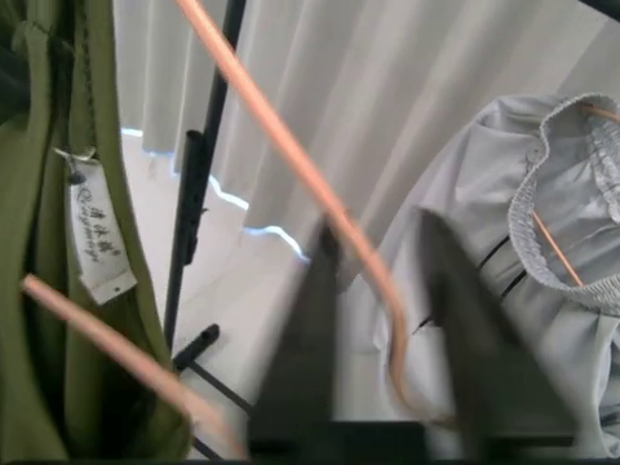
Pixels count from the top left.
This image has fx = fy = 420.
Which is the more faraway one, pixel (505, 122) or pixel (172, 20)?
Pixel (172, 20)

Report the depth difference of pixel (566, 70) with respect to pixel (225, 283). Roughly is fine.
-22 inches

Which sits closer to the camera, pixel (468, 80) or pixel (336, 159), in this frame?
Pixel (468, 80)

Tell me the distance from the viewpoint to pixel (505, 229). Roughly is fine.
19 inches

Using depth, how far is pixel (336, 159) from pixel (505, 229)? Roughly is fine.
36 inches

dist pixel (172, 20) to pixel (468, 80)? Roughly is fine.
39 inches

